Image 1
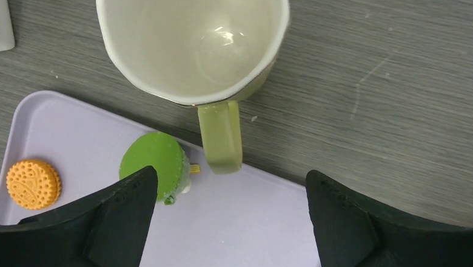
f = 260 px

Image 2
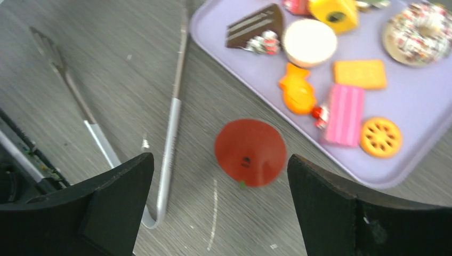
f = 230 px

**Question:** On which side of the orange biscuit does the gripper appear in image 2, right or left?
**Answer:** left

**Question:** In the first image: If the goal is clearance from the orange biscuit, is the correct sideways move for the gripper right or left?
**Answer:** right

